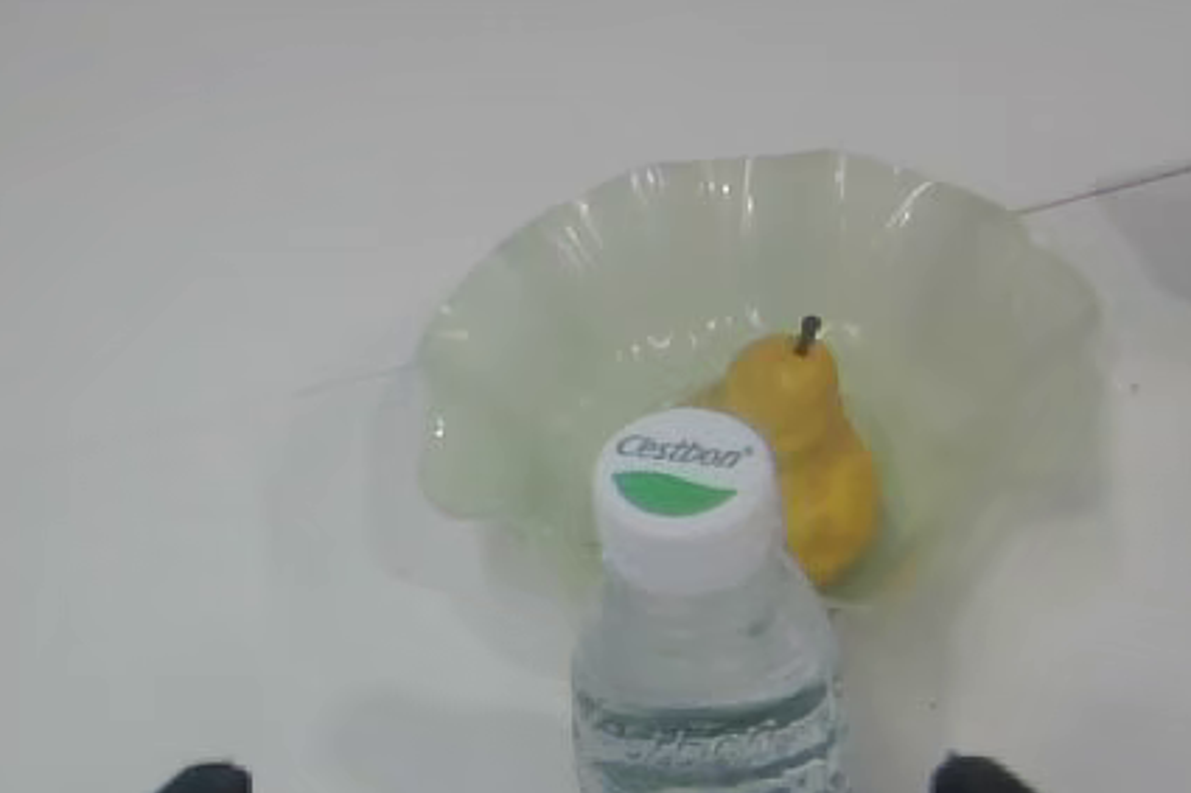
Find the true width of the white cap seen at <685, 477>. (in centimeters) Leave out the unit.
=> 3.0
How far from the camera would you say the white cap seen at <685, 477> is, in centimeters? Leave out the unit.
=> 23.6
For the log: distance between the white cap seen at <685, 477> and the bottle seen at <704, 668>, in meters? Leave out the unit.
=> 0.039
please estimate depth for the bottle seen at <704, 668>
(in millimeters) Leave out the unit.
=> 253
